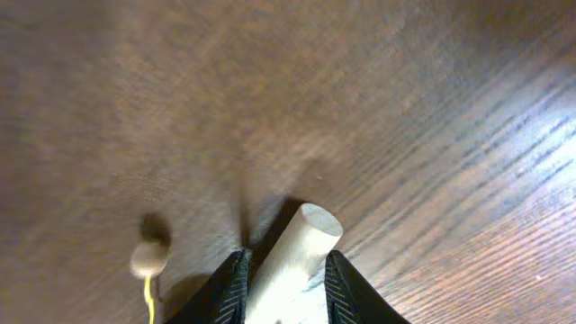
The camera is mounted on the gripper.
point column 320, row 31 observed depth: 7.8 centimeters
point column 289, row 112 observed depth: 8.5 centimeters
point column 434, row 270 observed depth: 10.0 centimeters
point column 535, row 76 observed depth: 7.7 centimeters
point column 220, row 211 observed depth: 9.9 centimeters
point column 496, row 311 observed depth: 10.3 centimeters
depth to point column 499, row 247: 9.5 centimeters
